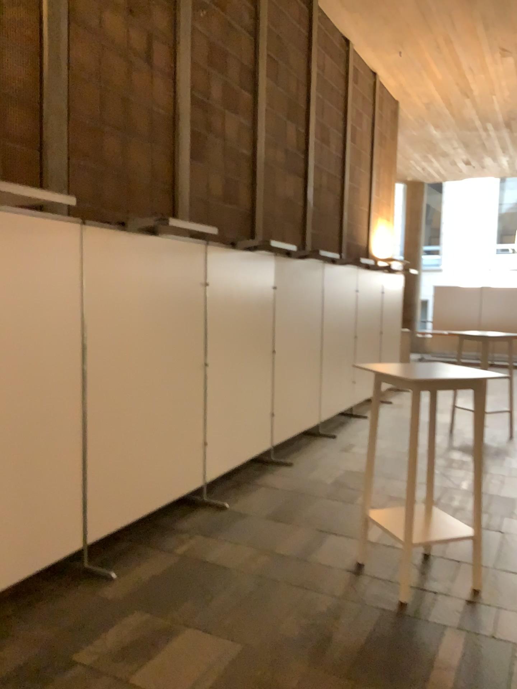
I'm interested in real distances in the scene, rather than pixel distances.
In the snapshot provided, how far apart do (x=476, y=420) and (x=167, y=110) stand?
9.64 ft

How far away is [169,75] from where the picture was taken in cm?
414

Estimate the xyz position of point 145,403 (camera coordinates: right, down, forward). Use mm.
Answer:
(-713, 425, 3682)

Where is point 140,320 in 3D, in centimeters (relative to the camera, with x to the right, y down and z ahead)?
(-73, -10, 359)

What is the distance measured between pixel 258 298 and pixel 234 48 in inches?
82.8

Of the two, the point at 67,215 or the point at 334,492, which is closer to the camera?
the point at 67,215

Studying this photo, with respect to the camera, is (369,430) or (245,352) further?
(245,352)

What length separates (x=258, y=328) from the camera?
493cm

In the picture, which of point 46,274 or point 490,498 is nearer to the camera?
point 46,274

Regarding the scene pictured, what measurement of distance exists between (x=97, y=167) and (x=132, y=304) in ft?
2.85

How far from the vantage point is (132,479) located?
3605 mm

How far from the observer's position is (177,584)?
311 cm

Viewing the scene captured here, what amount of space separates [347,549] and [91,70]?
129 inches

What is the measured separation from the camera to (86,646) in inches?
101

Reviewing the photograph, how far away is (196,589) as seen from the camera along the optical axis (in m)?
3.05

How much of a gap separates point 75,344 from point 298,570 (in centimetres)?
177

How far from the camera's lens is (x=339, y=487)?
466 centimetres

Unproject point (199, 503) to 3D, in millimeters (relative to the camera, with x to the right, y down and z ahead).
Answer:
(-431, 1234, 4293)

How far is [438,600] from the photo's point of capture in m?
3.01

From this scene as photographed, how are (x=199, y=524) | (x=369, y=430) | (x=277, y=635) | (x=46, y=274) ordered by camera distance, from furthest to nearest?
(x=199, y=524) > (x=369, y=430) > (x=46, y=274) > (x=277, y=635)

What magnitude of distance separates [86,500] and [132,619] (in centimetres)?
74

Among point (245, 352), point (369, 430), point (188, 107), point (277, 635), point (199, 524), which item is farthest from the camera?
point (245, 352)

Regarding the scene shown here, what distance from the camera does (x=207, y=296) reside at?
4.28 meters
